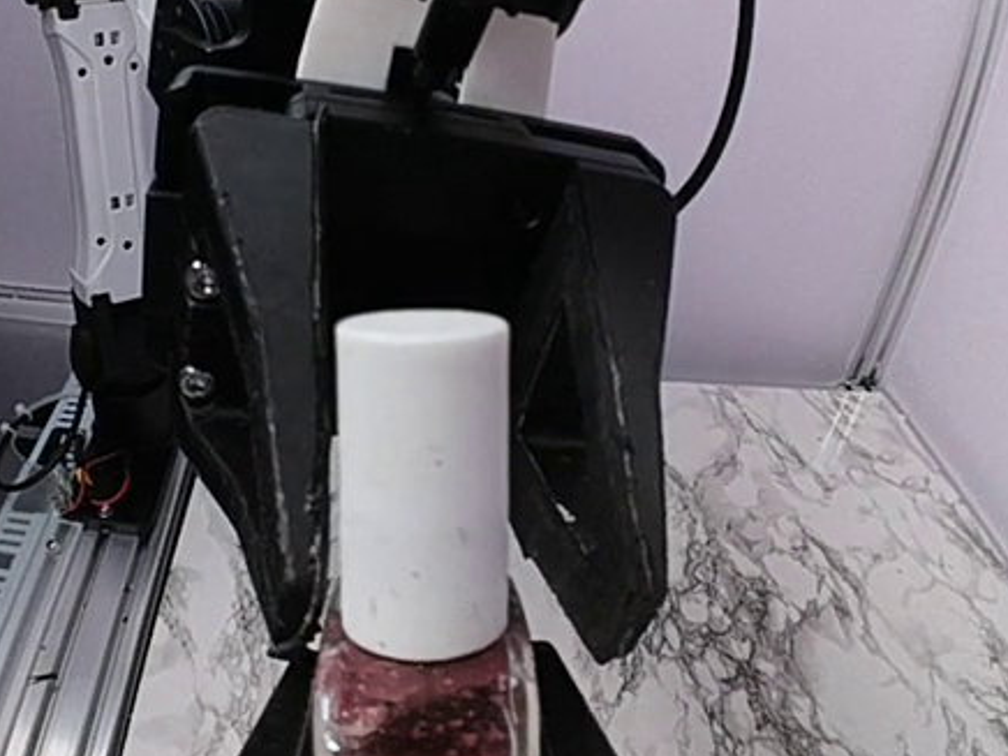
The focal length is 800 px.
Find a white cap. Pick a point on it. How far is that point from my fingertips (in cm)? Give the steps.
Where the fingertips would meet: at (420, 683), depth ~ 9.4 cm
White cap: at (419, 373), depth ~ 6.4 cm
Forward = object depth - fingertip depth = 6.4 - 9.4 = -3.0 cm
Right of the fingertips ~ -0.1 cm
Down from the fingertips ~ -4.4 cm
Straight-line distance = sqrt(forward**2 + right**2 + down**2) = sqrt((-3.0)**2 + (-0.1)**2 + (-4.4)**2) = 5.3 cm
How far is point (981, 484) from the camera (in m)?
0.64
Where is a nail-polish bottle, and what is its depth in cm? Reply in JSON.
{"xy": [424, 680], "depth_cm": 6.5}
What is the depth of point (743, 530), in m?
0.58
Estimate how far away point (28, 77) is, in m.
0.68
